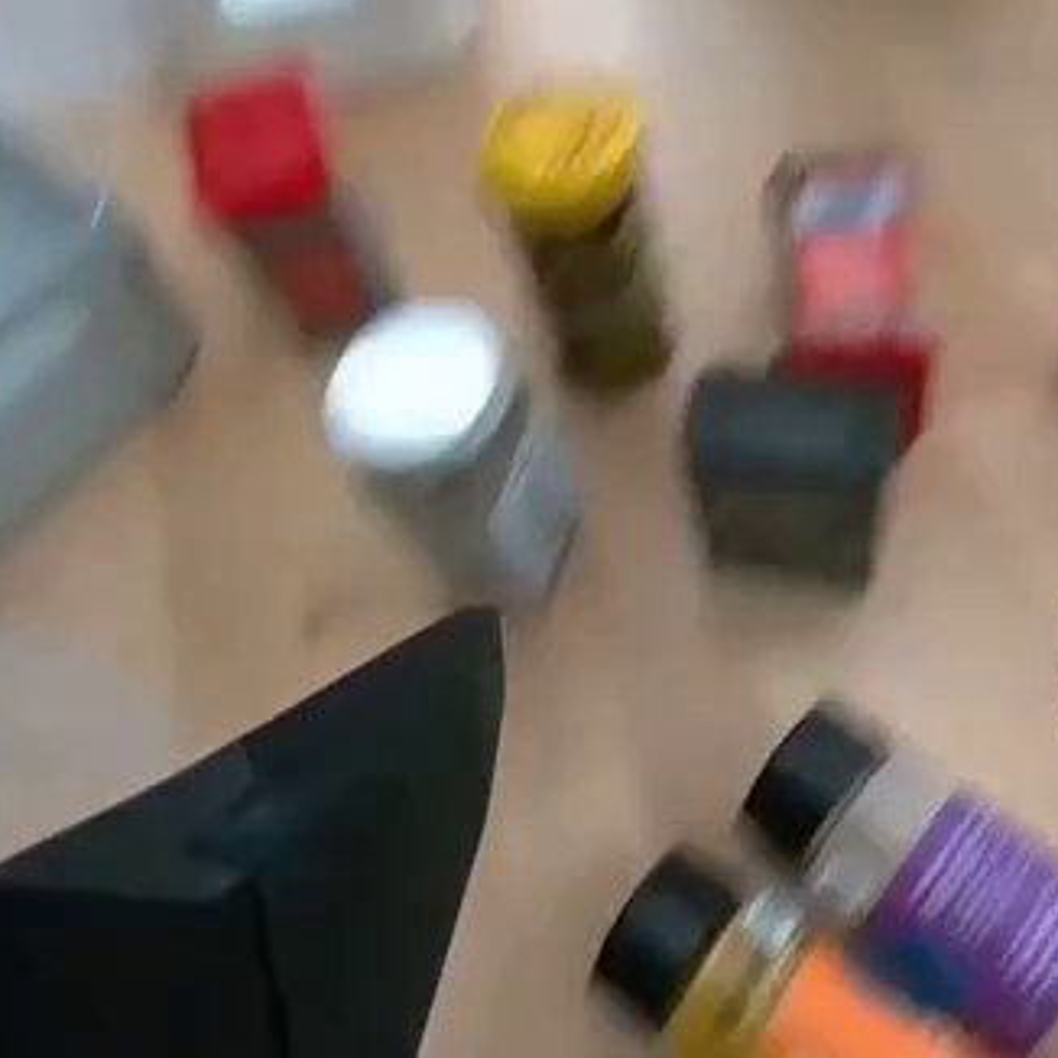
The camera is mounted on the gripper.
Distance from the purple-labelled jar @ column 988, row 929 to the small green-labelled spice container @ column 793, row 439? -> About 13 centimeters
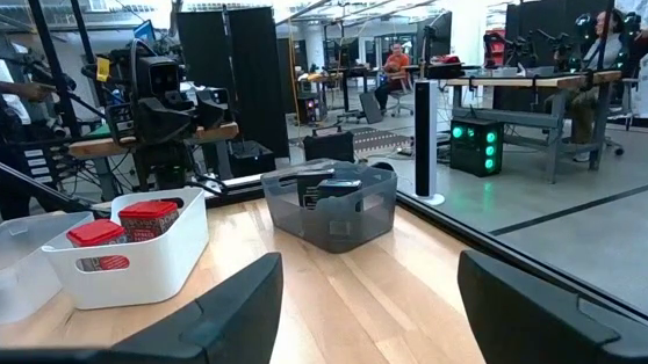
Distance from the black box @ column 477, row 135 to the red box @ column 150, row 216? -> About 356 centimeters
